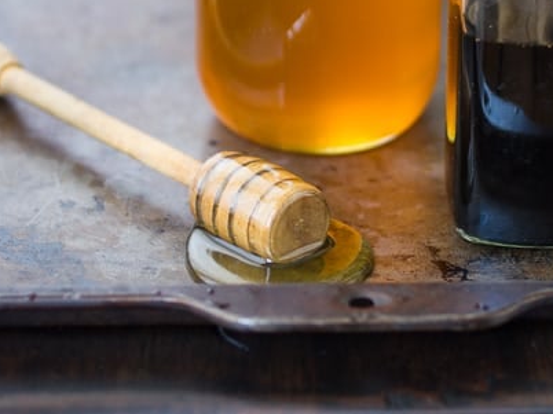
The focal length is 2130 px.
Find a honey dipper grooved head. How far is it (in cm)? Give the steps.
Pixel: (259, 207)
Edge pixels: (196, 179), (325, 235)
Apparent span = √((325 - 196)² + (235 - 179)²) = 141 px
Actual span ≈ 4.7 cm
Distance = focal length · actual span / apparent span = 2130 · 4.7 / 141 = 71.0 cm
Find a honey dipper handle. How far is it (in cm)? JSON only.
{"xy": [68, 107], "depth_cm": 79.0}
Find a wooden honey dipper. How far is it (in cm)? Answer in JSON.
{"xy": [211, 184], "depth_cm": 72.2}
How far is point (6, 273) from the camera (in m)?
0.710
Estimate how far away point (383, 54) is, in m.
0.774
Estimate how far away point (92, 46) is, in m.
0.860
